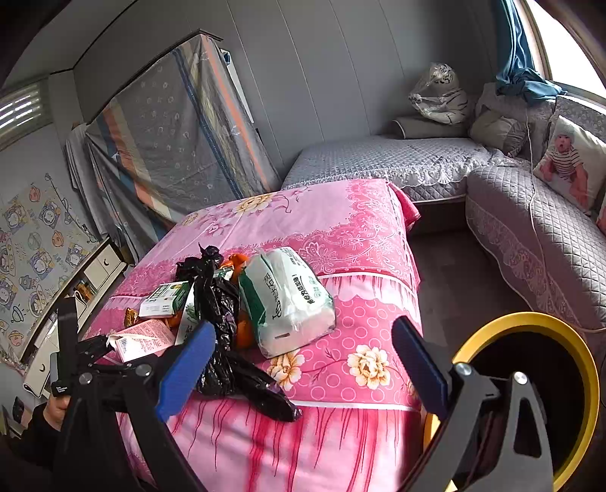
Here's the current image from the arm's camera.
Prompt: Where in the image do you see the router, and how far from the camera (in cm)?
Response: can't see any router

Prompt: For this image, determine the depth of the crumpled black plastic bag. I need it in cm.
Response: 26.7

